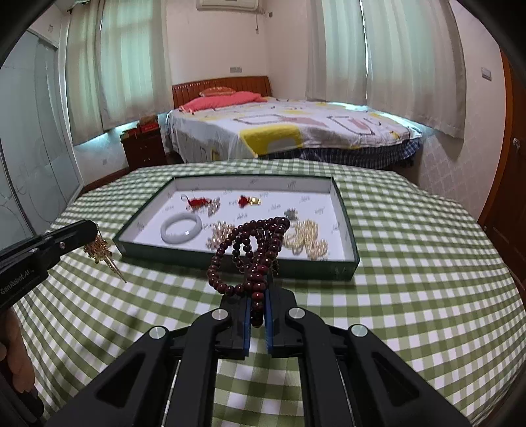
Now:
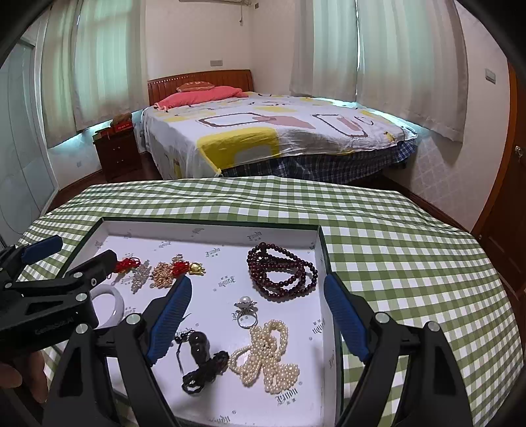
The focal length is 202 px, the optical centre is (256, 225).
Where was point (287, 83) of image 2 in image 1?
[303, 88]
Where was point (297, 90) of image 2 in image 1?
[312, 95]
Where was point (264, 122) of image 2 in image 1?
[288, 121]
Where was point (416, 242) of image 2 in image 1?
[403, 197]
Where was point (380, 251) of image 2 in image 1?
[375, 198]
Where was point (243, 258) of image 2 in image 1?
[284, 197]
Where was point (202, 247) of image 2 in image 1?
[256, 192]
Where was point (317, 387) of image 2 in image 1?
[340, 256]
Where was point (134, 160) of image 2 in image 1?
[160, 159]
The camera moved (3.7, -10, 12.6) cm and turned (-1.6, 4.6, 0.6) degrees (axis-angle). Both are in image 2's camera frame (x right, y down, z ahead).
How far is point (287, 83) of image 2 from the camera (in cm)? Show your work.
In image 1: (303, 88)
Lens distortion: too large to triangulate
Estimated depth ~ 178.5 cm
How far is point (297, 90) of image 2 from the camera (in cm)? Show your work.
In image 1: (312, 95)
Lens distortion: too large to triangulate
Estimated depth ~ 164.4 cm
